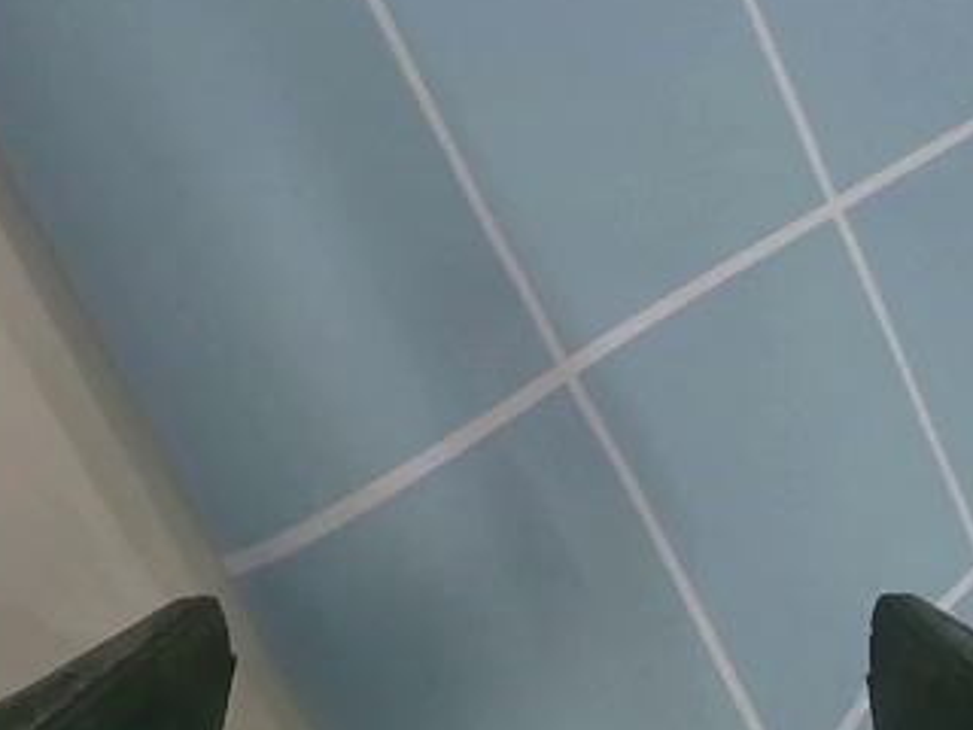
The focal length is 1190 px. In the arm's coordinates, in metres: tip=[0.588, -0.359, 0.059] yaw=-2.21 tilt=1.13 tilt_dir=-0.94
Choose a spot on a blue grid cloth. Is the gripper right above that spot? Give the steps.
Blue grid cloth: at (667, 199)
Spot straight below the gripper: (439, 622)
Error right in the image ~ 0.045 m
Error up in the image ~ 0.075 m
Image right, in the arm's axes = (cos(yaw), sin(yaw)) = (cos(-2.21), sin(-2.21)) = (-0.597, -0.803)
Image up, in the arm's axes = (-sin(yaw), cos(yaw)) = (0.803, -0.597)
Move = error right * image right + error up * image up = 0.045 * (-0.597, -0.803) + 0.075 * (0.803, -0.597) = (0.033, -0.081) m
Target = tip + move = (0.588, -0.359) + (0.033, -0.081) = (0.621, -0.440) m
Distance to move = sqrt(0.033**2 + (-0.081)**2) = 0.087 m
Lined up (within 0.02 m)? 0.087 >= 0.02, so no
